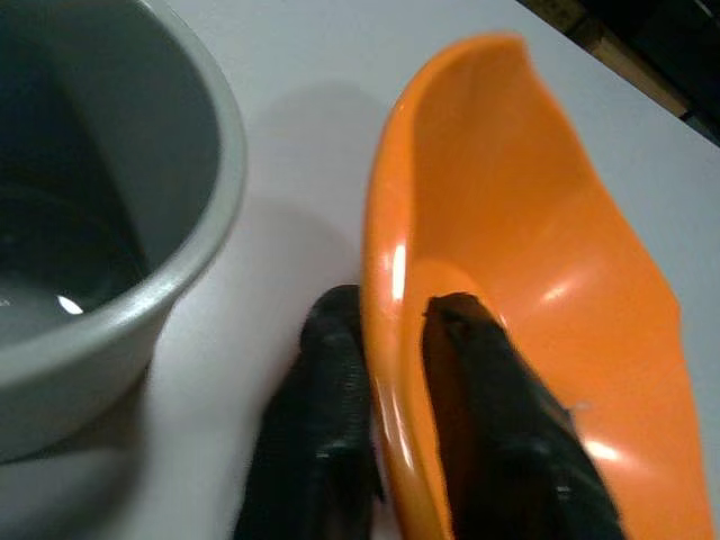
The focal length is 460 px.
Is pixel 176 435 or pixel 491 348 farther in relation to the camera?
pixel 176 435

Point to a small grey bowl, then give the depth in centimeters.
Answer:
(101, 226), 13.3 centimeters

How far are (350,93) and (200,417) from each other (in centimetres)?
17.2

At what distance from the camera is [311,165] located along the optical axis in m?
0.195

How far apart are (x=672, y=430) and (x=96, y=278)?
0.216 meters

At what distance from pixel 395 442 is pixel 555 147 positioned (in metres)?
0.152

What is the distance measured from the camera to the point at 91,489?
111 millimetres

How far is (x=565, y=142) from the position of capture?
0.178 m

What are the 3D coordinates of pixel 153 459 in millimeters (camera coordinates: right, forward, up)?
(-54, 119, -48)

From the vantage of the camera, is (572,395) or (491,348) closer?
(491,348)

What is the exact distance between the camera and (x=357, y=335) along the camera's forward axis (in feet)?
0.239

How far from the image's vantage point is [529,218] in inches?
7.58

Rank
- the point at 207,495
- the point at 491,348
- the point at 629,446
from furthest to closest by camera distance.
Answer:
1. the point at 629,446
2. the point at 207,495
3. the point at 491,348

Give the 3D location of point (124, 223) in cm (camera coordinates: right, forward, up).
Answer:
(-6.8, 13.1, 1.4)

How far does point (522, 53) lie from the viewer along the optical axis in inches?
5.39

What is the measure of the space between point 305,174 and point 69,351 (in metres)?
0.139

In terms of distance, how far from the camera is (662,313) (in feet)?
0.645

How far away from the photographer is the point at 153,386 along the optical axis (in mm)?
125
